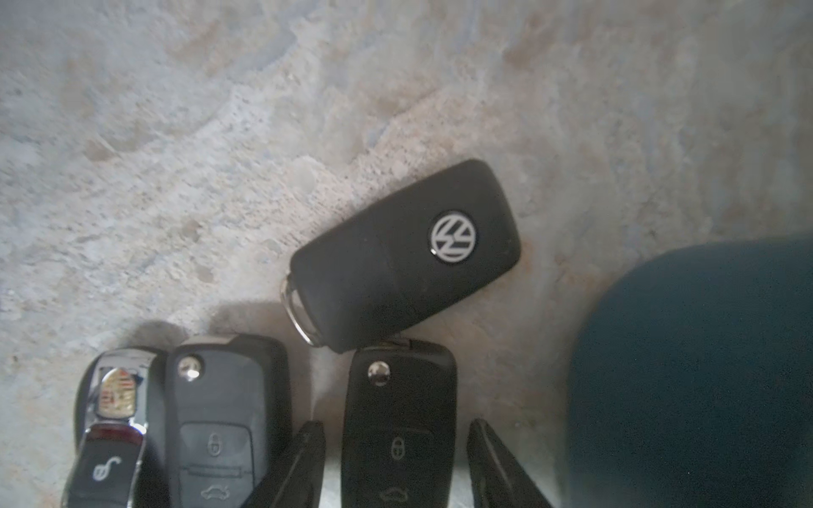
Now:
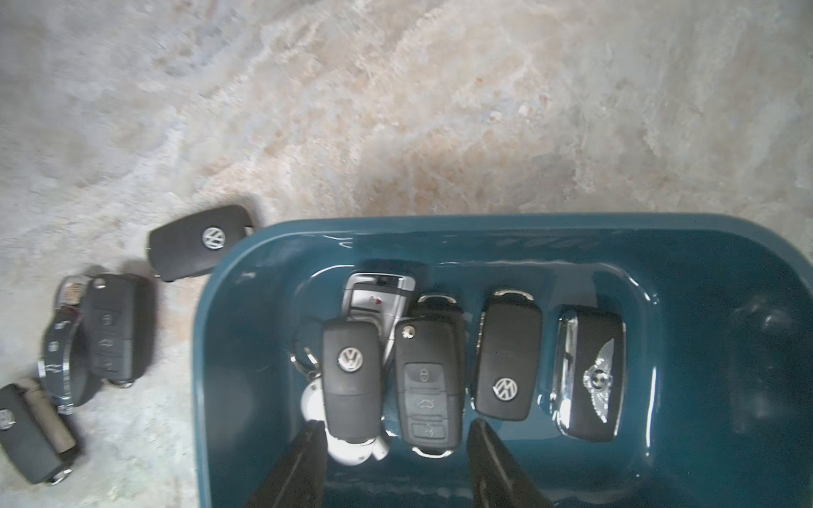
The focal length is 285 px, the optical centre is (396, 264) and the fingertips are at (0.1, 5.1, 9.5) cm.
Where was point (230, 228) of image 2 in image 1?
[482, 212]
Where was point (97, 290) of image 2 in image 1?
[184, 383]
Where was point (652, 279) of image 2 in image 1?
out of view
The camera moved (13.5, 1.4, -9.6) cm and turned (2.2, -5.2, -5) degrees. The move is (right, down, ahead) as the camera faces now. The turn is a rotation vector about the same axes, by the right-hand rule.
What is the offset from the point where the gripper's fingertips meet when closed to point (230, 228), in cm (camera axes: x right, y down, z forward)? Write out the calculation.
In image 1: (482, 212)
Lens distortion: small
Corrected for the turn = (482, 212) rotated by (-2.2, 5.2, 5) degrees = (514, 231)
Parallax in x = 514 - 230 = 284 px
Pixels from centre = 514 - 396 = 118 px
Depth = (focal length * move right - pixels from centre * move ahead) / parallax = (285 * 13.5 - 118 * (-9.6)) / 284 = (3847.5 - (-1132.8)) / 284 = 4980.3 / 284 = 17.5 cm
Right of the camera = (x - centre x) * depth / focal length = (230 - 396) * 17.5 / 285 = -10.2 cm
Down from the camera = (y - centre y) * depth / focal length = (228 - 264) * 17.5 / 285 = -2.2 cm
From the fingertips = (right, down, depth) - fingertips = (-10.2, -2.2, 17.5) - (0.1, 5.1, 9.5) = (-10.3, -7.3, 8.0) cm
Would closing now pinch that exact spot? no
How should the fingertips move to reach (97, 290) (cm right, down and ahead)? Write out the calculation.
In image 1: (184, 383)
Lens distortion: small
Corrected for the turn = (184, 383) rotated by (-2.2, 5.2, 5) degrees = (210, 371)
Parallax in x = 210 - 97 = 113 px
Pixels from centre = 210 - 396 = -186 px
Depth = (focal length * move right - pixels from centre * move ahead) / parallax = (285 * 13.5 - (-186) * (-9.6)) / 113 = (3847.5 - 1785.6) / 113 = 2061.9 / 113 = 18.2 cm
Right of the camera: about -19.2 cm
Down from the camera: about 1.5 cm
From the fingertips = (right, down, depth) - fingertips = (-19.2, 1.5, 18.2) - (0.1, 5.1, 9.5) = (-19.3, -3.6, 8.7) cm
Would closing now pinch that exact spot? no
